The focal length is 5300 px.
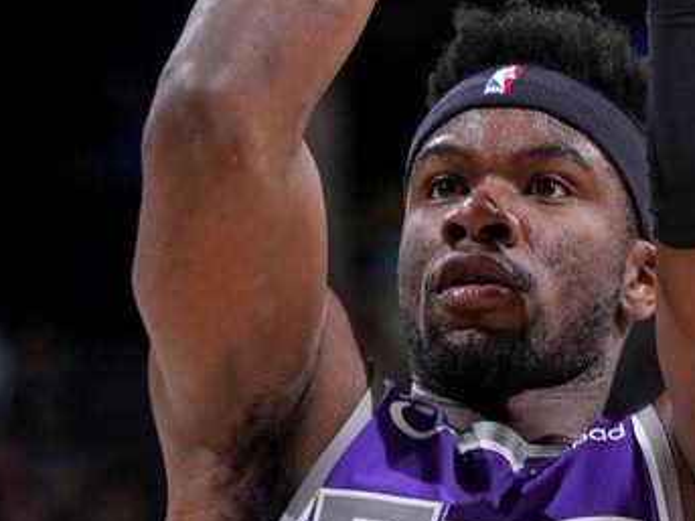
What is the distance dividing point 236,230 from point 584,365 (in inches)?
39.4

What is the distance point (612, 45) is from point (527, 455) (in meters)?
0.66

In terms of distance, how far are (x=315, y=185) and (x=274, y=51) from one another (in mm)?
241

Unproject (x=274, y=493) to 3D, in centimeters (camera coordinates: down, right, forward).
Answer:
(25, -8, 568)

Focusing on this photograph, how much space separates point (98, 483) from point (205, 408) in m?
19.6

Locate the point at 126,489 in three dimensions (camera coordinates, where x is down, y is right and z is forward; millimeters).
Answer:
(1081, -1043, 25066)

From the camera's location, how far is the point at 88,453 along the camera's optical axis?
25789 millimetres

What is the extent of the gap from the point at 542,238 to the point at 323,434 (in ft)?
1.38

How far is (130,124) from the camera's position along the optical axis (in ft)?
110

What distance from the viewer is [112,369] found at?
2880 cm

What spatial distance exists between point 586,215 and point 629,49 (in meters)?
0.51

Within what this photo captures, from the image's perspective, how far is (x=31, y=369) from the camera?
26.7 meters

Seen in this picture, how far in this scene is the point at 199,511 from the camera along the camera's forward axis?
563cm

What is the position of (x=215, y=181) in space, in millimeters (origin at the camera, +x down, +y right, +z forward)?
(-78, -130, 5230)

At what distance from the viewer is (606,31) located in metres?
6.55

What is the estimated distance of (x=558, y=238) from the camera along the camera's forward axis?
19.8ft

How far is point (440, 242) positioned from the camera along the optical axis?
601 cm

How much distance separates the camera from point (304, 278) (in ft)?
17.8
